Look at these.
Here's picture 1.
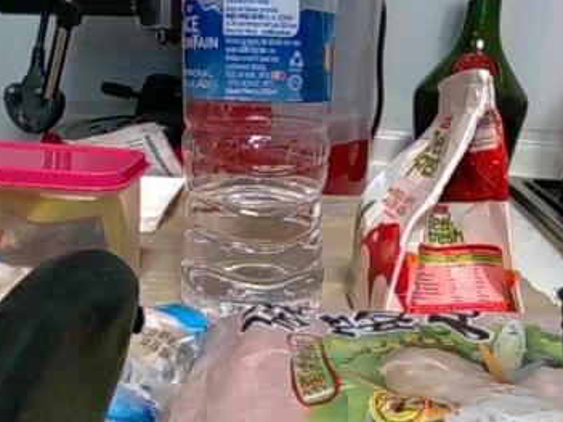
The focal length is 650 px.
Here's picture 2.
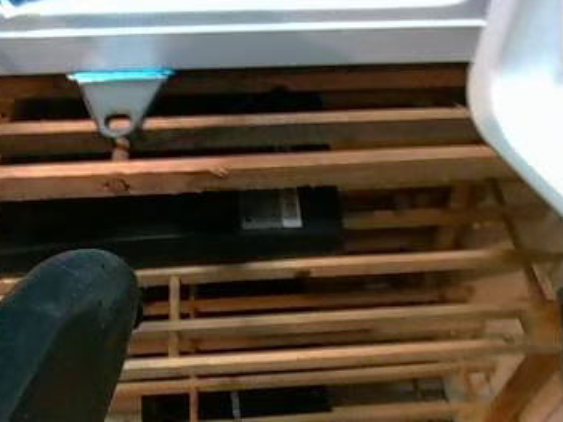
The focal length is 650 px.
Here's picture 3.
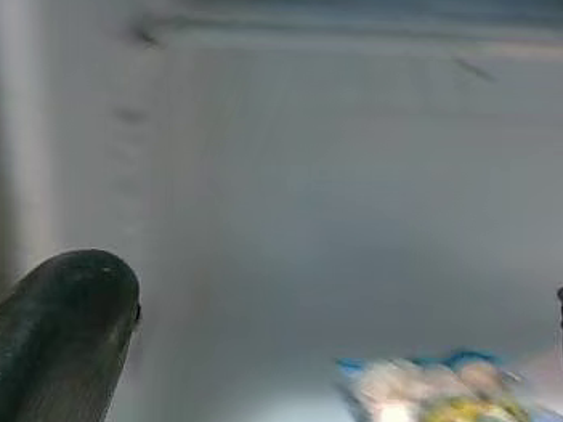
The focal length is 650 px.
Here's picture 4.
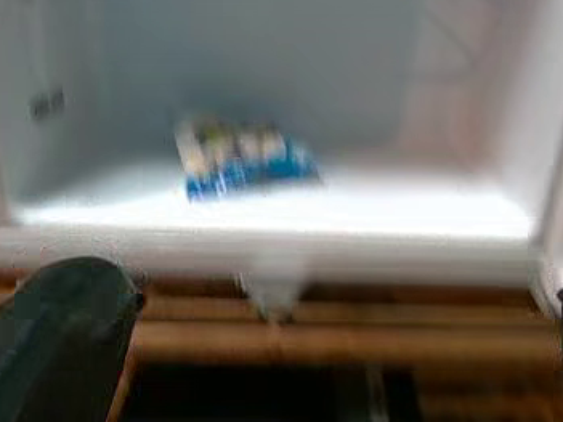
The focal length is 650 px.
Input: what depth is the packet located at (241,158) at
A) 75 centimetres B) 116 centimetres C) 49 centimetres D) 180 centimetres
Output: C
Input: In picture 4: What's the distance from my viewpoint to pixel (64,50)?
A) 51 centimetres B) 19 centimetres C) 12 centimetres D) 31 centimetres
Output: A
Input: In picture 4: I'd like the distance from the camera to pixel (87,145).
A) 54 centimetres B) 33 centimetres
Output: A
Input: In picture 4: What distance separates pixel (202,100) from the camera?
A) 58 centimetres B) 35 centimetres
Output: A
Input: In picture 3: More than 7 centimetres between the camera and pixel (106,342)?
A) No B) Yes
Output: B
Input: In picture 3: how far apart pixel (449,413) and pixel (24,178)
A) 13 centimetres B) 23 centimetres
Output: B
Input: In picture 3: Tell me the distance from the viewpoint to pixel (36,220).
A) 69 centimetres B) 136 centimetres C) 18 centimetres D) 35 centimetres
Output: C
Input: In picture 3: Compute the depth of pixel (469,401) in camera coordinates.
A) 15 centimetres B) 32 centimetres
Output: B
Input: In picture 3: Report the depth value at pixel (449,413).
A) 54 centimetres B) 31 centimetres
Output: B
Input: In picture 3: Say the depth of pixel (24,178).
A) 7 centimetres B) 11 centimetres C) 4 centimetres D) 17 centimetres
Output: D
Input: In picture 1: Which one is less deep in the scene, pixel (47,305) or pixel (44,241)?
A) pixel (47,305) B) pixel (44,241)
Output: A
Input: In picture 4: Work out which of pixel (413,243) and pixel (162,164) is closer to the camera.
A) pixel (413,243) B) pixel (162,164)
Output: A
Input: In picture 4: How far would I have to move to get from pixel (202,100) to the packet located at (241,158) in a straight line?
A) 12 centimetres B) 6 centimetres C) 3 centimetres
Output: A
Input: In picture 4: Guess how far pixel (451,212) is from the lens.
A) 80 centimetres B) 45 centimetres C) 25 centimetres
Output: B
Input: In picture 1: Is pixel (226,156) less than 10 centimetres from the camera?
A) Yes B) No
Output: B
